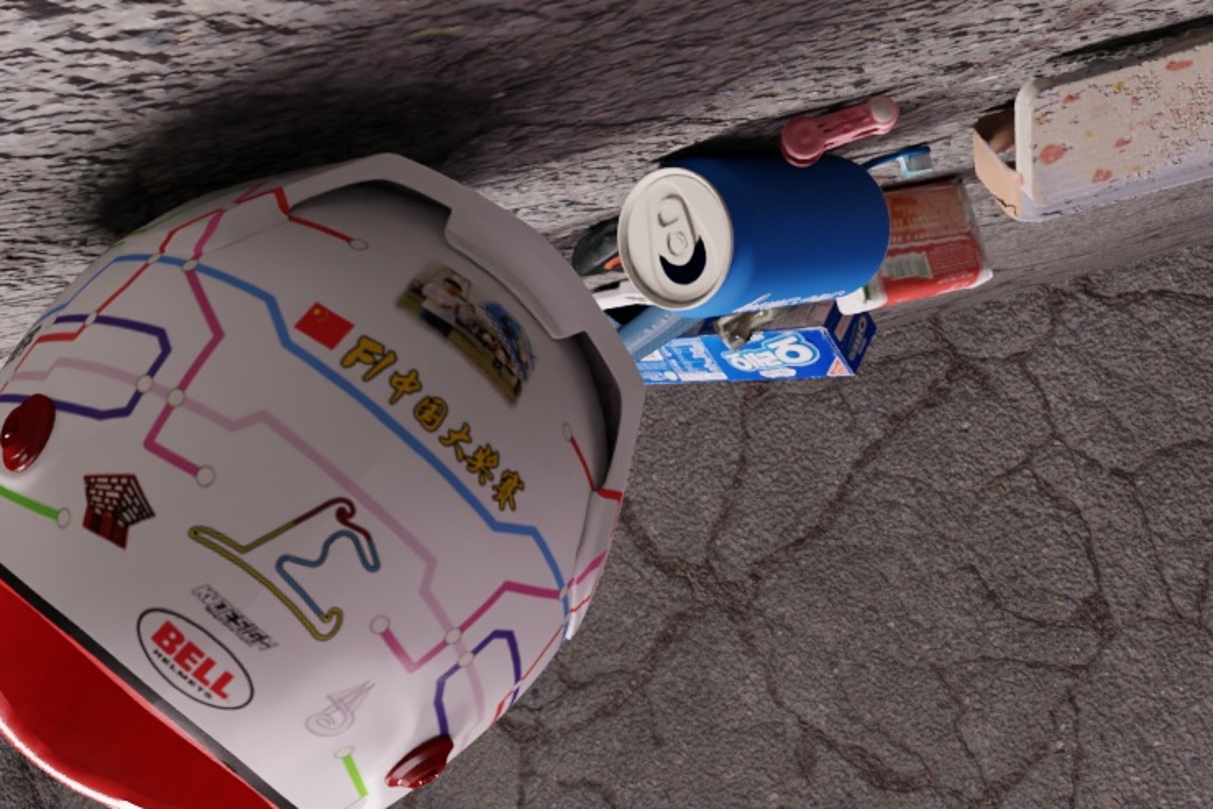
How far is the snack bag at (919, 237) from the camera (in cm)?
102.8
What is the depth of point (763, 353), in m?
1.200
